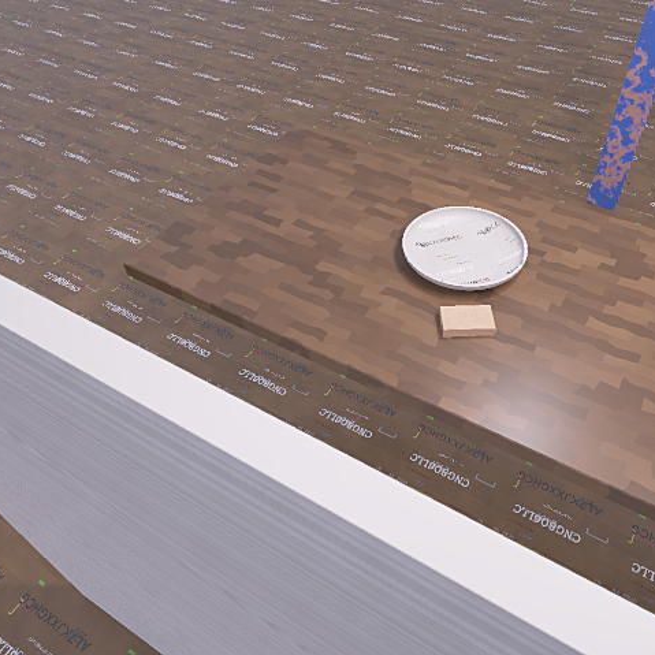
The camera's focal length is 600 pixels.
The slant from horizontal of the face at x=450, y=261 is 0 deg.
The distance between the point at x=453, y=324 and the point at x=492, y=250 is 199 mm.
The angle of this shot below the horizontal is 48 deg.
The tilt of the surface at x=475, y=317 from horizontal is 0 deg.
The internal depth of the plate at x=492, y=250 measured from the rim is 24 mm.
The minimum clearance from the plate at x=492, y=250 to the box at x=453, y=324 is 30 mm.
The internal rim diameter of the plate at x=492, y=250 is 192 mm.
